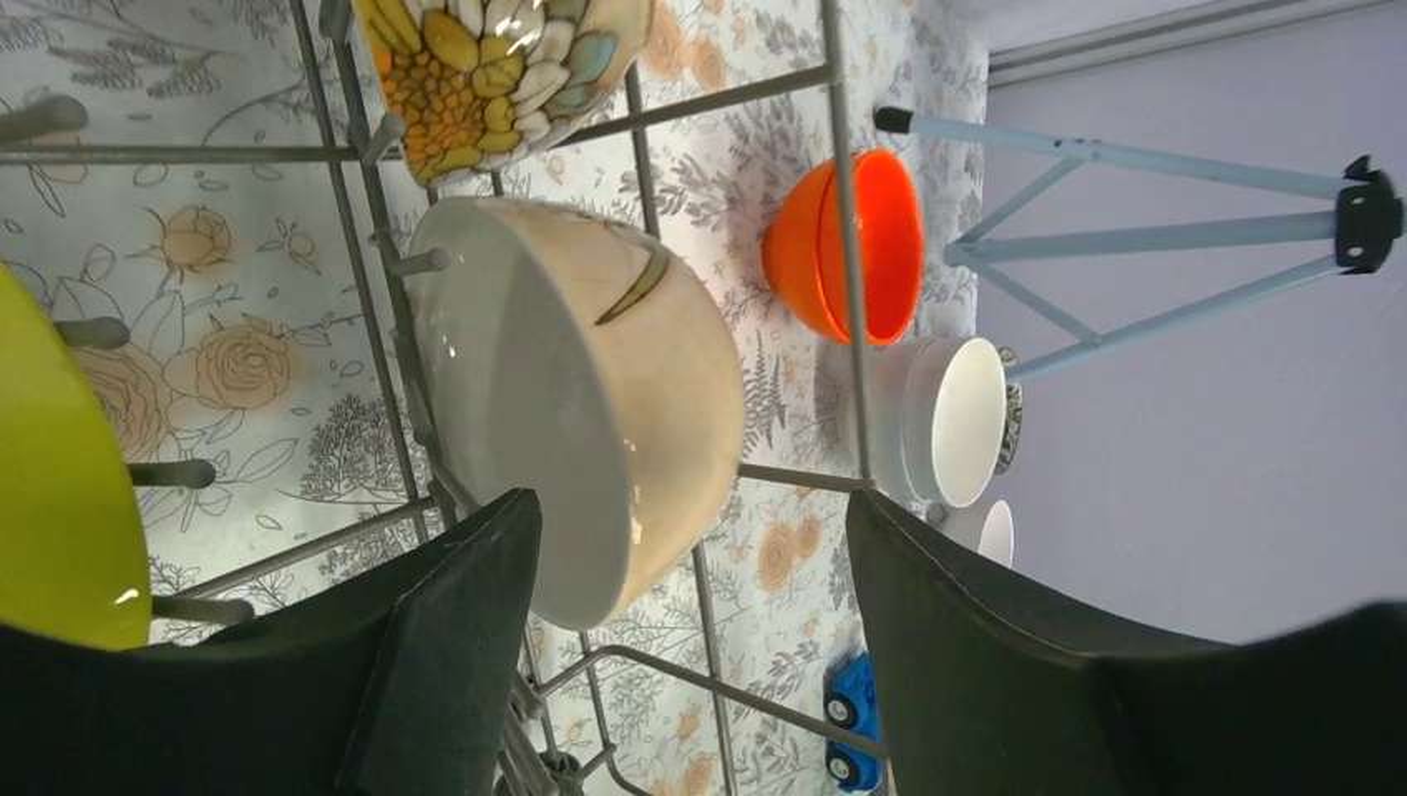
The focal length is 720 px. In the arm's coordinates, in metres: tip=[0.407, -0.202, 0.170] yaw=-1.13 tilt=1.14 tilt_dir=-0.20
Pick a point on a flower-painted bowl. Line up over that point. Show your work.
Flower-painted bowl: at (500, 70)
Spot straight below the gripper: (656, 489)
Error right in the picture ≈ -0.026 m
Error up in the picture ≈ 0.085 m
Picture right, in the arm's axes = (cos(yaw), sin(yaw)) = (cos(-1.13), sin(-1.13)) = (0.427, -0.904)
Picture up, in the arm's axes = (-sin(yaw), cos(yaw)) = (0.904, 0.427)
Move = error right × picture right + error up × picture up = -0.026 × (0.427, -0.904) + 0.085 × (0.904, 0.427) = (0.066, 0.060) m
Target = tip + move = (0.407, -0.202) + (0.066, 0.060) = (0.473, -0.142) m
Distance to move = √(0.066² + 0.060²) = 0.089 m
Lined up to begin with (within 0.02 m)? 0.089 ≥ 0.02, so no
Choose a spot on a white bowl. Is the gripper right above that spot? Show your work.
White bowl: at (954, 405)
Spot straight below the gripper: (656, 489)
Error right in the picture ≈ 0.381 m
Error up in the picture ≈ 0.002 m
Picture right, in the arm's axes = (cos(yaw), sin(yaw)) = (cos(-1.13), sin(-1.13)) = (0.427, -0.904)
Picture up, in the arm's axes = (-sin(yaw), cos(yaw)) = (0.904, 0.427)
Move = error right × picture right + error up × picture up = 0.381 × (0.427, -0.904) + 0.002 × (0.904, 0.427) = (0.164, -0.344) m
Target = tip + move = (0.407, -0.202) + (0.164, -0.344) = (0.571, -0.546) m
Distance to move = √(0.164² + (-0.344)²) = 0.381 m
Lined up (within 0.02 m)? 0.381 ≥ 0.02, so no
